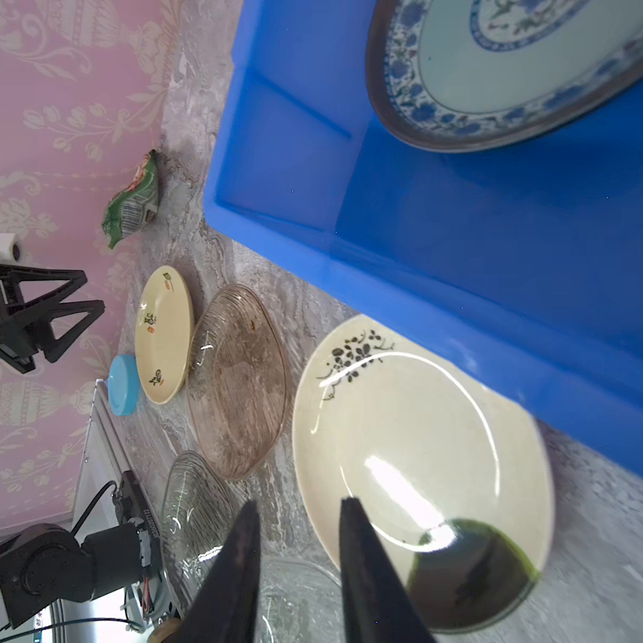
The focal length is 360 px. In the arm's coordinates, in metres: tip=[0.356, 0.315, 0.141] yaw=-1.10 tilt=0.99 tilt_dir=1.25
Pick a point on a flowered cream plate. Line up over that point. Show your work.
Flowered cream plate: at (421, 445)
Going straight down, the gripper lands at: (476, 453)
Offset right in the picture: about -0.029 m
Offset up in the picture: about 0.000 m
Picture right, in the arm's axes = (cos(yaw), sin(yaw)) = (cos(-1.10), sin(-1.10)) = (0.454, -0.891)
Picture up, in the arm's axes = (-sin(yaw), cos(yaw)) = (0.891, 0.454)
Move = offset right * picture right + offset up * picture up = -0.029 * (0.454, -0.891) + 0.000 * (0.891, 0.454) = (-0.013, 0.026) m
Target = tip + move = (0.356, 0.315) + (-0.013, 0.026) = (0.343, 0.341) m
Distance to move = sqrt((-0.013)^2 + 0.026^2) = 0.029 m
Lined up already (within 0.02 m)? 0.029 >= 0.02, so no
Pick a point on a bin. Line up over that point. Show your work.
Bin: at (588, 344)
Going straight down, the gripper lands at: (476, 453)
Offset right in the picture: about 0.050 m
Offset up in the picture: about 0.047 m
Picture right, in the arm's axes = (cos(yaw), sin(yaw)) = (cos(-1.10), sin(-1.10)) = (0.454, -0.891)
Picture up, in the arm's axes = (-sin(yaw), cos(yaw)) = (0.891, 0.454)
Move = offset right * picture right + offset up * picture up = 0.050 * (0.454, -0.891) + 0.047 * (0.891, 0.454) = (0.065, -0.023) m
Target = tip + move = (0.356, 0.315) + (0.065, -0.023) = (0.421, 0.292) m
Distance to move = sqrt(0.065^2 + (-0.023)^2) = 0.069 m
Lined up already (within 0.02 m)? 0.069 >= 0.02, so no
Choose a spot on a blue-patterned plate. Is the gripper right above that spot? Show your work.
Blue-patterned plate: at (532, 60)
Going straight down, the gripper lands at: (476, 453)
Offset right in the picture: about 0.048 m
Offset up in the picture: about 0.150 m
Picture right, in the arm's axes = (cos(yaw), sin(yaw)) = (cos(-1.10), sin(-1.10)) = (0.454, -0.891)
Picture up, in the arm's axes = (-sin(yaw), cos(yaw)) = (0.891, 0.454)
Move = offset right * picture right + offset up * picture up = 0.048 * (0.454, -0.891) + 0.150 * (0.891, 0.454) = (0.155, 0.025) m
Target = tip + move = (0.356, 0.315) + (0.155, 0.025) = (0.511, 0.340) m
Distance to move = sqrt(0.155^2 + 0.025^2) = 0.157 m
Lined up (within 0.02 m)? 0.157 >= 0.02, so no
